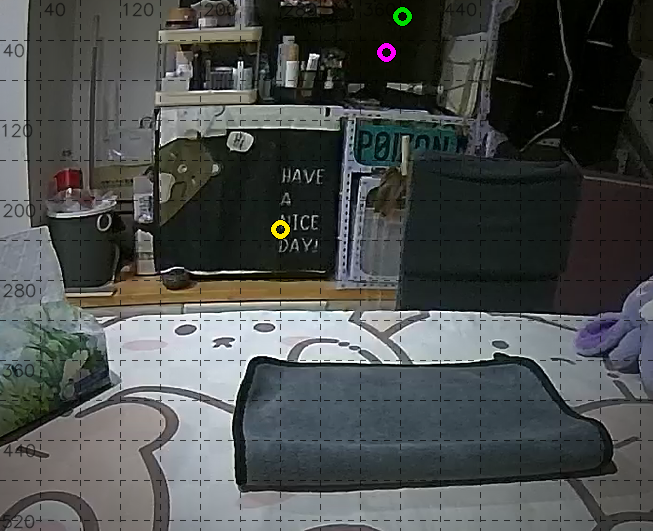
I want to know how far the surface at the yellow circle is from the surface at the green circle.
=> 3.0 ft
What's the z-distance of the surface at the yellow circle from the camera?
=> 7.7 ft
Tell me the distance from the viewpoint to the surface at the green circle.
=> 8.1 ft
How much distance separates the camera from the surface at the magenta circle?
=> 8.3 ft
